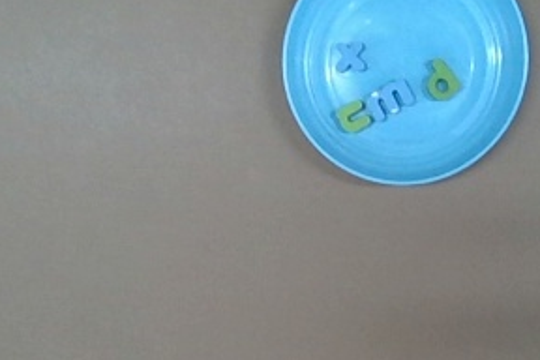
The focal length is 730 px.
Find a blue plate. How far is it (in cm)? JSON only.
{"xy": [407, 45], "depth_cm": 60.8}
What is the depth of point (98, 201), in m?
0.640
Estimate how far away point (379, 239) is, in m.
0.641
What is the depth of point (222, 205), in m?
0.639
